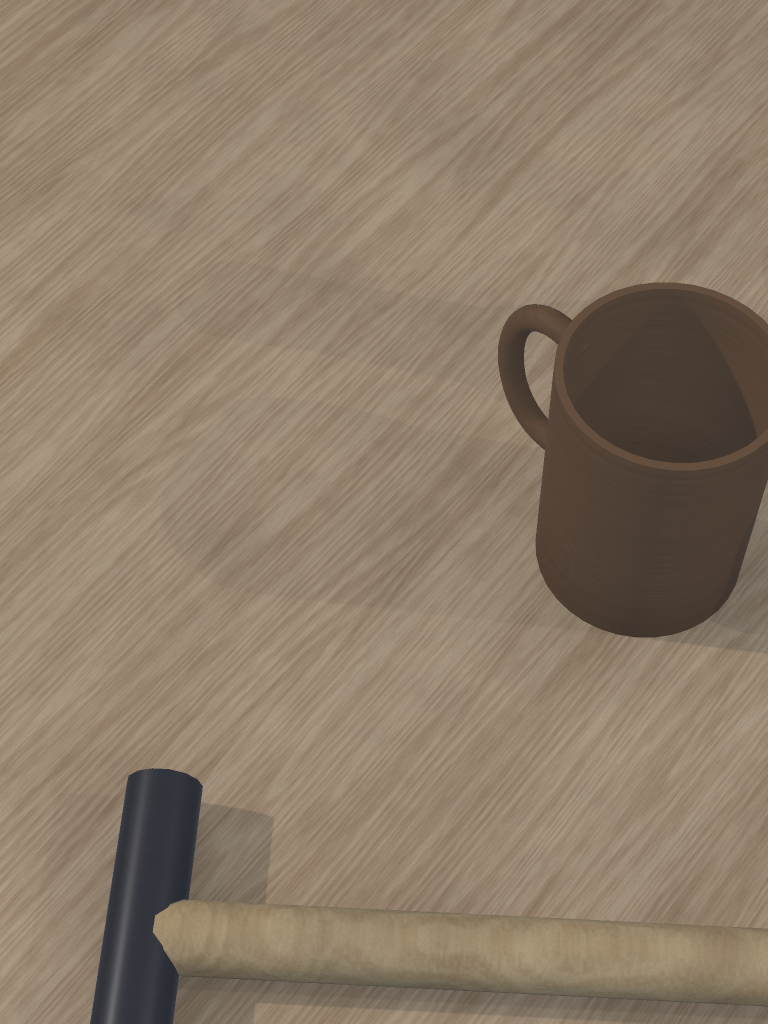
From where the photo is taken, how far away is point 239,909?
1.837ft

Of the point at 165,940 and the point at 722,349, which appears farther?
the point at 722,349

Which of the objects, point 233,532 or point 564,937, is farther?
point 233,532

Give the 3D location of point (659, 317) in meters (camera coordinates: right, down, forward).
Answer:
(0.098, -0.069, 0.602)

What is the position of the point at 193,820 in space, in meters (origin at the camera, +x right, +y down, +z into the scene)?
(-0.066, 0.107, 0.583)

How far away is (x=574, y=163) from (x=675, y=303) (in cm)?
20.2

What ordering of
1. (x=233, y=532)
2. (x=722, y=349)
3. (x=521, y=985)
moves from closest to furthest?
1. (x=521, y=985)
2. (x=722, y=349)
3. (x=233, y=532)

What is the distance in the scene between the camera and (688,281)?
736 millimetres

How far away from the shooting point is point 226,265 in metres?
0.75

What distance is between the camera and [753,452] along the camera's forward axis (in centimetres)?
55.1

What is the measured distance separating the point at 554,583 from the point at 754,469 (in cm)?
10.9

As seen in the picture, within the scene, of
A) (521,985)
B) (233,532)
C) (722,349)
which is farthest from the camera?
(233,532)

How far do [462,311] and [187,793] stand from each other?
25.6 cm

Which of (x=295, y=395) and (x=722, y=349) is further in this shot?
(x=295, y=395)

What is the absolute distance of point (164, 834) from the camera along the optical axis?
0.57 metres

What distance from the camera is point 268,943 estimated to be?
0.55 m

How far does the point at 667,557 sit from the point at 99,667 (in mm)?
216

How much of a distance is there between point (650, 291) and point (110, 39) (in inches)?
14.34

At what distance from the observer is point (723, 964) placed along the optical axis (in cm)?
54.5

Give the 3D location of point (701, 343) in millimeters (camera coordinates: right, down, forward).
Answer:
(114, -61, 608)

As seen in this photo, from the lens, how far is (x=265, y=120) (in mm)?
796

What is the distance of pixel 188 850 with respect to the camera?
1.890 ft

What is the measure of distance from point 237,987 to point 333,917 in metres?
0.04
